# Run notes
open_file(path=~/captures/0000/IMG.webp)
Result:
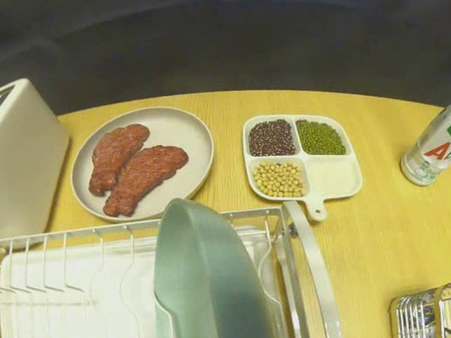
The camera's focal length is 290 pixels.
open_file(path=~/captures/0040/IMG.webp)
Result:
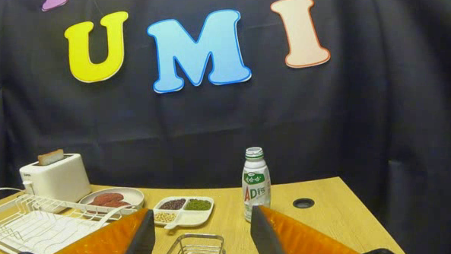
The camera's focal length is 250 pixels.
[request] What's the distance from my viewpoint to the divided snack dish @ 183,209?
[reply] approx. 603 mm
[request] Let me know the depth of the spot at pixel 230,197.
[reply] approx. 696 mm
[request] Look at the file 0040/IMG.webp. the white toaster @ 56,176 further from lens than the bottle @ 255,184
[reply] yep
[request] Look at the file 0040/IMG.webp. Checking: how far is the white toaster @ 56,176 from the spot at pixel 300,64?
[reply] approx. 871 mm
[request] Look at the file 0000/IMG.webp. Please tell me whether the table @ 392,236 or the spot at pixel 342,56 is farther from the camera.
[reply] the spot at pixel 342,56
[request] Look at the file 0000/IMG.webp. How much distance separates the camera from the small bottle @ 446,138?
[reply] approx. 287 mm
